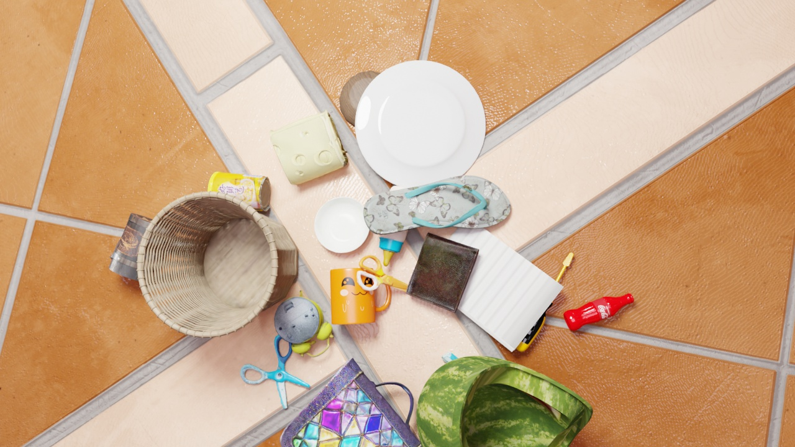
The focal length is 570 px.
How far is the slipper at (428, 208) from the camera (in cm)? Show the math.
Edges: (363, 209), (508, 199)
True size parallel to the image plane ≈ 25.4 cm
Apparent size = sqrt((508 - 363)^2 + (209 - 199)^2) = 145 px
Distance from the camera = focal length * true size / apparent size = 570 * 25.4 / 145 = 99.8 cm
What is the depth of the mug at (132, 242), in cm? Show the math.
Edges: (136, 214), (122, 277)
True size parallel to the image plane ≈ 12.2 cm
Apparent size = sqrt((136 - 122)^2 + (277 - 214)^2) = 65 px
Distance from the camera = focal length * true size / apparent size = 570 * 12.2 / 65 = 107.0 cm
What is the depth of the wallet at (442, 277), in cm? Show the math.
Edges: (453, 241), (430, 303)
True size parallel to the image plane ≈ 11.8 cm
Apparent size = sqrt((453 - 430)^2 + (303 - 241)^2) = 66 px
Distance from the camera = focal length * true size / apparent size = 570 * 11.8 / 66 = 101.9 cm
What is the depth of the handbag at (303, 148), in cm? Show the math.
Edges: (279, 161), (338, 137)
True size parallel to the image plane ≈ 11.9 cm
Apparent size = sqrt((338 - 279)^2 + (161 - 137)^2) = 64 px
Distance from the camera = focal length * true size / apparent size = 570 * 11.9 / 64 = 106.0 cm
